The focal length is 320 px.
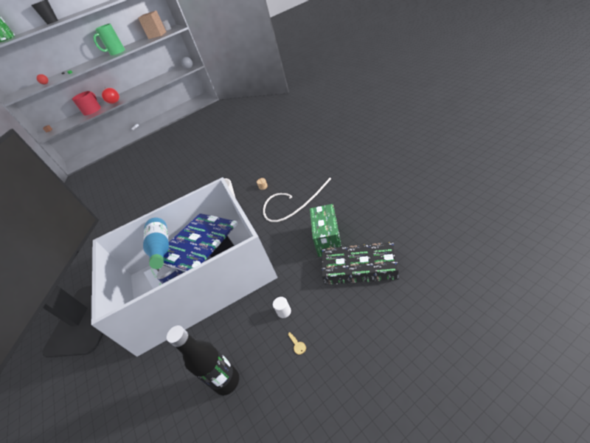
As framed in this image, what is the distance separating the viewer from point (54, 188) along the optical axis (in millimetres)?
880

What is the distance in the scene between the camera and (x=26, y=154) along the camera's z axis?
0.817 meters

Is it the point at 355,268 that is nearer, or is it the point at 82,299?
the point at 355,268

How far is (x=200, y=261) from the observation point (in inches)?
31.31

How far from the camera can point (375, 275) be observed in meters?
0.775

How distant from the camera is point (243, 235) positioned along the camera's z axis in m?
1.013

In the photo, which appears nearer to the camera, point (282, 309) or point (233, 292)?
point (282, 309)

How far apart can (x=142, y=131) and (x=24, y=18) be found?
635mm

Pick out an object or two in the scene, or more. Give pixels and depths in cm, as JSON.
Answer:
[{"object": "box", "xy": [359, 263], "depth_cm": 79.2}, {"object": "cylinder", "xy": [282, 307], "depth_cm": 75.3}, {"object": "book", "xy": [197, 241], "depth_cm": 85.5}]

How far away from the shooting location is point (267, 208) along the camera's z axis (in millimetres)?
1080

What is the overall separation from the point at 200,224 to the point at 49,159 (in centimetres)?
112.6

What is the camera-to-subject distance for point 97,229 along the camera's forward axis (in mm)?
1231

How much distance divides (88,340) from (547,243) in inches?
46.64

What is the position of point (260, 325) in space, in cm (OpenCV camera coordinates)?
(-8.3, 25.4, 78.0)

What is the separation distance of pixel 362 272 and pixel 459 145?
0.622m

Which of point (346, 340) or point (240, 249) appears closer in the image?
point (346, 340)

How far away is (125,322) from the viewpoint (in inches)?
28.40

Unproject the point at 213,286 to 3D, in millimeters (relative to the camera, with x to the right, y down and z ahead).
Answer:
(-199, 159, 781)
